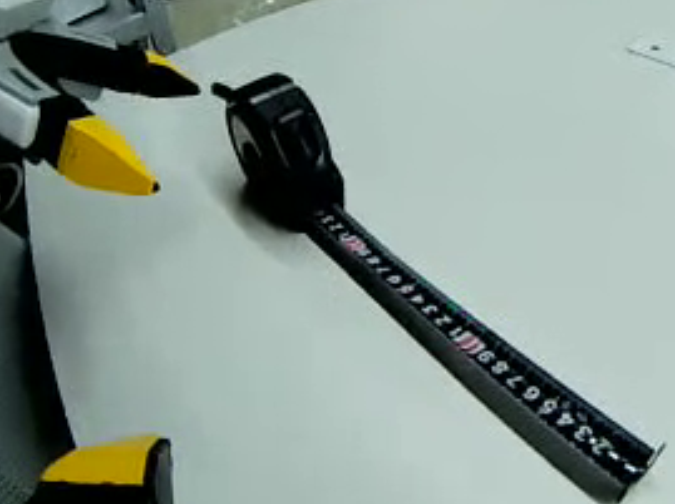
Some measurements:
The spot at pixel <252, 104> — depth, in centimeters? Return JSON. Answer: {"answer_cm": 31.7}
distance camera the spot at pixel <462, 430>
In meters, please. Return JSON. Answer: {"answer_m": 0.225}
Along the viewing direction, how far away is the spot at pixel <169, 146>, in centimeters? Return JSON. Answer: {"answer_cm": 46.8}
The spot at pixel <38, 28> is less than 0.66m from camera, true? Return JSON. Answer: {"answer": true}
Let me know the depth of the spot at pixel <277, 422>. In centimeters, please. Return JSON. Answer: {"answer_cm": 24.7}
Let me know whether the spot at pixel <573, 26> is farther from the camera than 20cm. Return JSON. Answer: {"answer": true}
